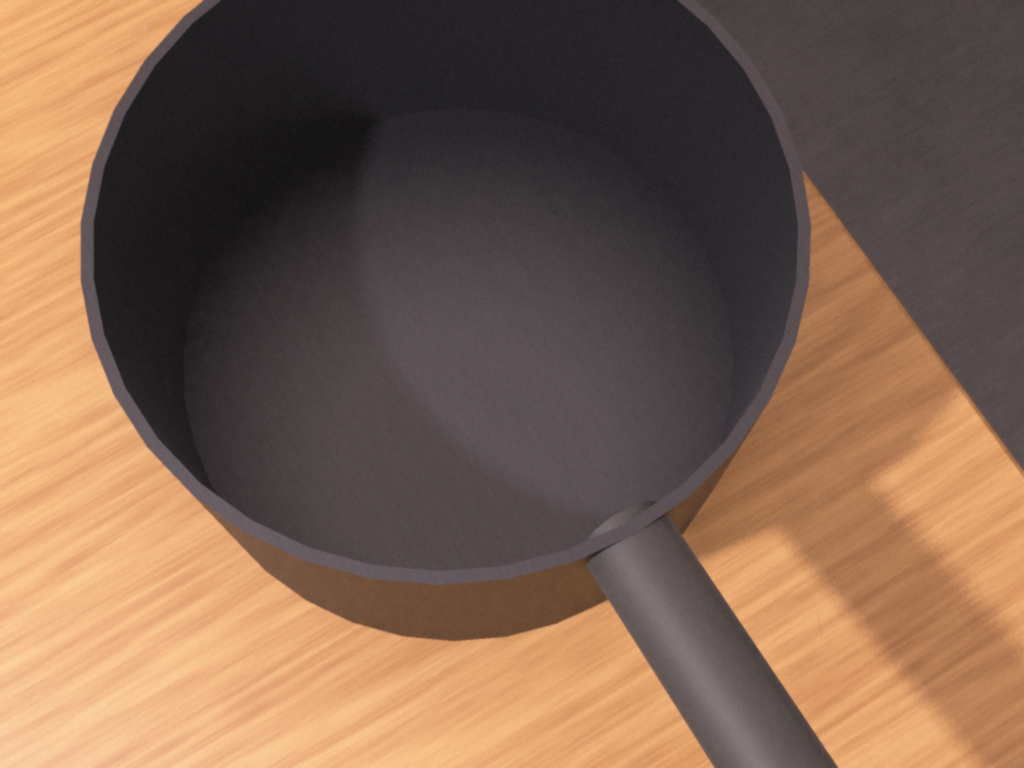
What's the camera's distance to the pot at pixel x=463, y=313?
44.6 cm.
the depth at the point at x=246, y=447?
43.3 cm.
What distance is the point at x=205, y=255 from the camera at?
44.6 cm.
